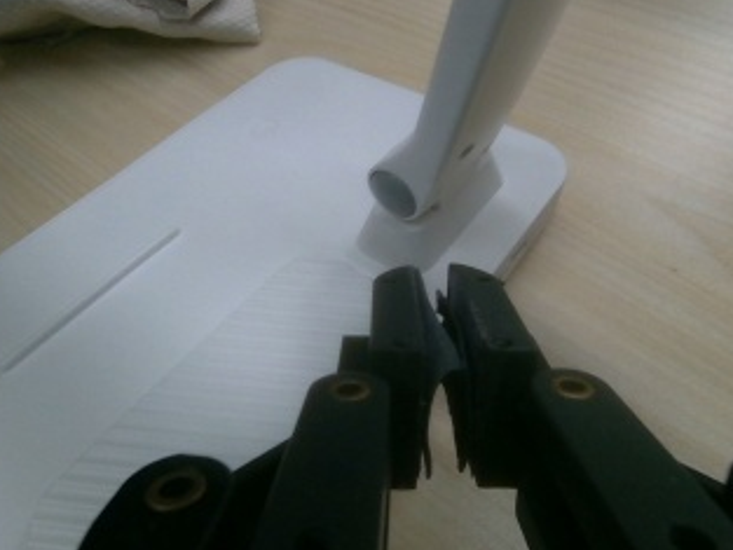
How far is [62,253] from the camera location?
5.76 inches

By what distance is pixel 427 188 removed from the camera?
104 millimetres

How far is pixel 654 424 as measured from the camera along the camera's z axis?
0.120 meters

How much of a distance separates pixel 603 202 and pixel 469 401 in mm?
116

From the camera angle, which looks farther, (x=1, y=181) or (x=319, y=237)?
(x=1, y=181)

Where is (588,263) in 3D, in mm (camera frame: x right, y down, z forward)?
(66, -3, 149)

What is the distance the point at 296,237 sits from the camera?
14.2 centimetres

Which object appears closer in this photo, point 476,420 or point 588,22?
point 476,420

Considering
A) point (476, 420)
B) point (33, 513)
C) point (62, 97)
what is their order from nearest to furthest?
point (476, 420)
point (33, 513)
point (62, 97)

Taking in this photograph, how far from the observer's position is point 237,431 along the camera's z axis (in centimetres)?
10.6

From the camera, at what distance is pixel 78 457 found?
10.8 centimetres

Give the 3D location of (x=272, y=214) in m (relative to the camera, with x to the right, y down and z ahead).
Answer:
(-0.027, -0.018, 0.149)

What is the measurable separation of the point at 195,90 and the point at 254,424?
6.17 inches

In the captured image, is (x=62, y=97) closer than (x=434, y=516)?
No

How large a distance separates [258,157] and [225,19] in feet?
0.333

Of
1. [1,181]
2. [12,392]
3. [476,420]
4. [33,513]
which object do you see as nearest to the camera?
[476,420]

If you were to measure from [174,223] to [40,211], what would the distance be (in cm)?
6.1

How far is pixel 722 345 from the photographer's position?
13.1cm

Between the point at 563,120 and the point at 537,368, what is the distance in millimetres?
145

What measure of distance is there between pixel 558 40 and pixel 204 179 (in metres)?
0.162

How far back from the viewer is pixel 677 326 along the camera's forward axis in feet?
0.443

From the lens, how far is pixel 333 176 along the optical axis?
0.156 metres

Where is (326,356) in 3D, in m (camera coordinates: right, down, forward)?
(-0.009, 0.018, 0.113)
